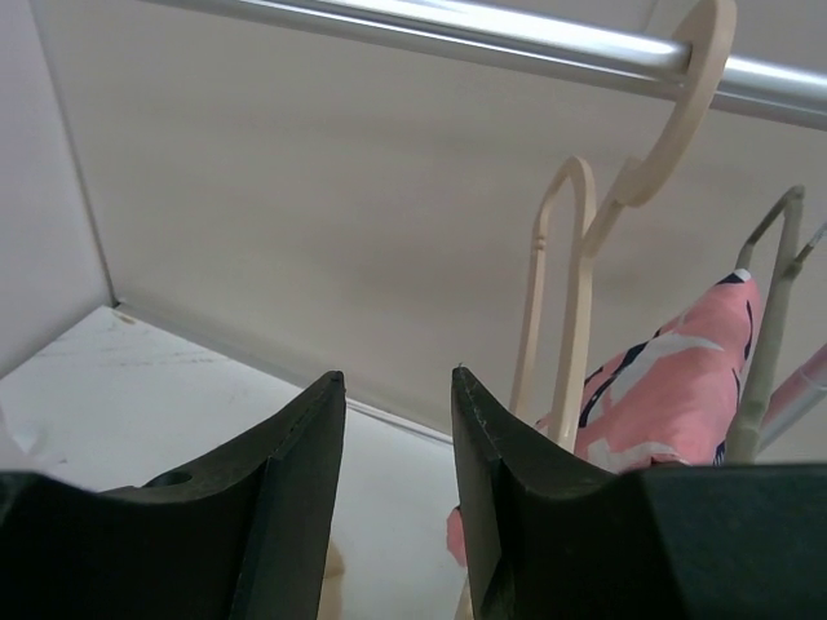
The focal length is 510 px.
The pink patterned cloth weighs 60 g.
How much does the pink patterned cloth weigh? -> The pink patterned cloth weighs 60 g.
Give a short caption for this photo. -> Gripper near hangers on a rail
If the jaws kept going straight ahead, would they pass within 30 millimetres of the rail located at (427, 29)? -> no
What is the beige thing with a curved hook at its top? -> A clothes hanger
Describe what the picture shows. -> Two dark gripper fingers point towards hangers and a pink patterned cloth beneath a shiny metal bar, with pale walls behind.
